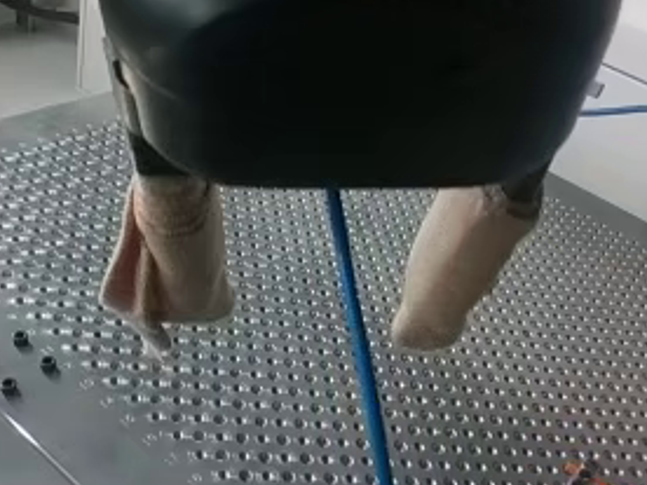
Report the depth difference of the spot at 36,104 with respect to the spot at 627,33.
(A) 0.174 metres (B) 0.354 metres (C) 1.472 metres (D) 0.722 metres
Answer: (D) 0.722 metres
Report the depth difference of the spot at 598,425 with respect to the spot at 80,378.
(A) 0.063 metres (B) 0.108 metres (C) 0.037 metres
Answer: (B) 0.108 metres
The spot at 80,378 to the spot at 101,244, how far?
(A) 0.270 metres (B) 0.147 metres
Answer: (B) 0.147 metres
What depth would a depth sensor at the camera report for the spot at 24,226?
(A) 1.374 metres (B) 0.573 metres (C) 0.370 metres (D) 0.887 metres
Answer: (B) 0.573 metres
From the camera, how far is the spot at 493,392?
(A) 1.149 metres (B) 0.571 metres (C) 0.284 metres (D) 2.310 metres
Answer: (B) 0.571 metres
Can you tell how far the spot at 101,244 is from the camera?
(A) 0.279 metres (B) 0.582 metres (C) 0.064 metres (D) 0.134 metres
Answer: (B) 0.582 metres
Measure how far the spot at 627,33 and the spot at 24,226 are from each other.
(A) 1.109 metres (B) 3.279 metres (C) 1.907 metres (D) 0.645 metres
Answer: (A) 1.109 metres
